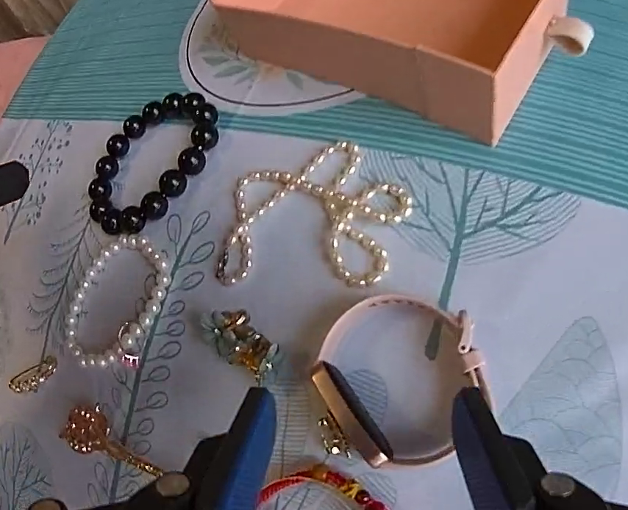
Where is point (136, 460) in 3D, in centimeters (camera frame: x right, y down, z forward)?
(-8.8, 9.7, 18.9)

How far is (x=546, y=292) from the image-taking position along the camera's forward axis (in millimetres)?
160

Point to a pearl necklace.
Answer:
[334,206]

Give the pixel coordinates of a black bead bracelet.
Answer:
(152, 161)

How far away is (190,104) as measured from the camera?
246 millimetres

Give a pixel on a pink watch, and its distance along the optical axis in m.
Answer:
(391,381), 0.169 m

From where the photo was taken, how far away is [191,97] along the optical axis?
0.802 ft

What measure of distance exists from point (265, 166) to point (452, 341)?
125mm

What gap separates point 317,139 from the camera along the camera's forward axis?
0.220m

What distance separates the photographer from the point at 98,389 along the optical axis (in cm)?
21.4

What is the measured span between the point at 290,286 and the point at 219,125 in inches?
4.32

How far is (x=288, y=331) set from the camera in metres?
0.190

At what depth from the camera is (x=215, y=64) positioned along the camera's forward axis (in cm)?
26.8

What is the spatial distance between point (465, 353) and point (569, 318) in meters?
0.049

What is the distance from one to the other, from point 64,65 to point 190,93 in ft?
0.706

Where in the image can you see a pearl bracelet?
(115,304)

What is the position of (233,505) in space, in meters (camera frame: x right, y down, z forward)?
(-0.016, 0.047, 0.075)

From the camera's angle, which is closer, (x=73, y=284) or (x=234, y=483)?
(x=234, y=483)

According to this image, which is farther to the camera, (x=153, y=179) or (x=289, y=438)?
(x=153, y=179)

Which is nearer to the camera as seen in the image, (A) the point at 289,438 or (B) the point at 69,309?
(A) the point at 289,438

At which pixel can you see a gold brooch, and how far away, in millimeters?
(97, 433), 199 millimeters

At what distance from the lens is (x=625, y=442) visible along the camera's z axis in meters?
0.129
